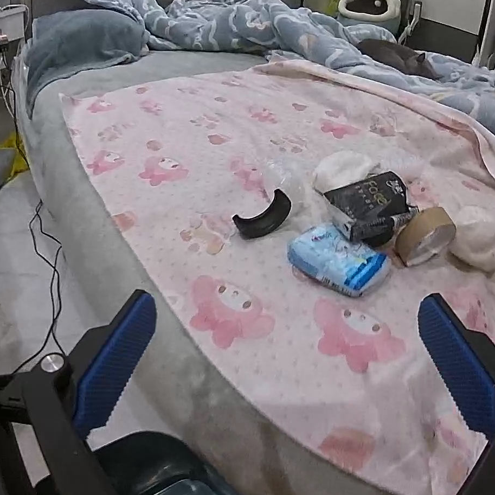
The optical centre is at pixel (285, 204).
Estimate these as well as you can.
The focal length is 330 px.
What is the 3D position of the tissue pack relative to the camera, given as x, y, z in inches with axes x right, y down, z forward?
(1.6, 1.7, 9.9)
